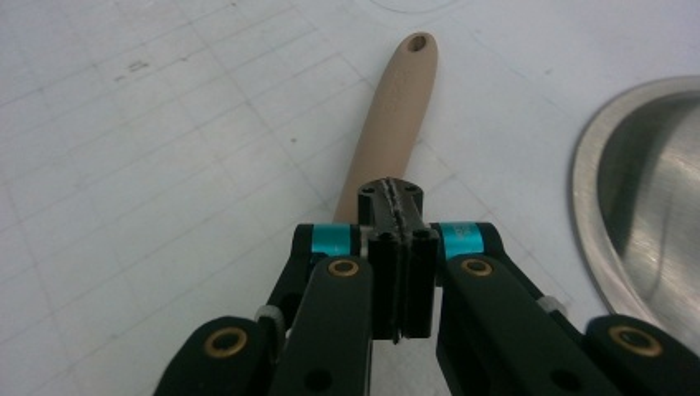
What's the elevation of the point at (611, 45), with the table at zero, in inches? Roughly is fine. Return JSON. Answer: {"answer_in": 0}
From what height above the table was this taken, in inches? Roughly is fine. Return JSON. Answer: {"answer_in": 5}
